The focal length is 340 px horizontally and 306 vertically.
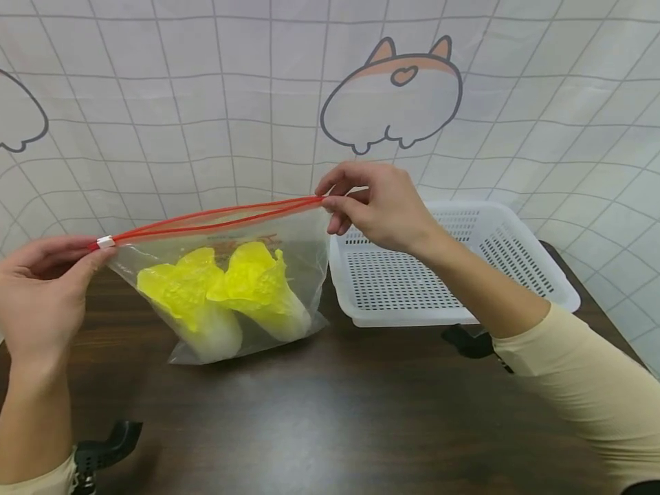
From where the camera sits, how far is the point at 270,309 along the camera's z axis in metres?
0.421

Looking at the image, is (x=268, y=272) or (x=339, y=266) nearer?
(x=268, y=272)

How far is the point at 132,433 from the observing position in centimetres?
32.5

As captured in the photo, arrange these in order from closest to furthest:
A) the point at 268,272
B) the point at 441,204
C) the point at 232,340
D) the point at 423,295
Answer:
the point at 268,272
the point at 232,340
the point at 423,295
the point at 441,204

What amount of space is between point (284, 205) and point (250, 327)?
8.81 inches

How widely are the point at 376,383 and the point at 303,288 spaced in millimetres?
182

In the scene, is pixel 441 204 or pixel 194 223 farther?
pixel 441 204

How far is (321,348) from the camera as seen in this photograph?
0.543 m

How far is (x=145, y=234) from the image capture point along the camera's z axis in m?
0.334

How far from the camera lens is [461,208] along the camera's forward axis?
0.689 m

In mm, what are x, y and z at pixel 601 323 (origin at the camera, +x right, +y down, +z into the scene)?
(453, 141, 623)

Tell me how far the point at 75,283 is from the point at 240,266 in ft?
0.609

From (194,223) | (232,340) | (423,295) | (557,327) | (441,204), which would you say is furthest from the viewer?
(441,204)

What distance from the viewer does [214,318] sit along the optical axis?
41.7 cm

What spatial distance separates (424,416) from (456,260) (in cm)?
28.4

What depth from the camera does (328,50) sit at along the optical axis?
0.430 meters

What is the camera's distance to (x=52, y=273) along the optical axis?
1.003 ft

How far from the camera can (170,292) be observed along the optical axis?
37.3 cm

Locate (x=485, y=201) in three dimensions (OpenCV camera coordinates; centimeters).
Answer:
(29.1, -9.7, 67.9)

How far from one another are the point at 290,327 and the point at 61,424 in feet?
0.879

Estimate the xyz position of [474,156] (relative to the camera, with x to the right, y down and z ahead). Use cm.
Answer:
(24.2, -17.0, 60.8)

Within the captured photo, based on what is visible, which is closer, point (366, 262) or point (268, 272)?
point (268, 272)

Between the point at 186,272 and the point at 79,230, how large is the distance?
432 millimetres
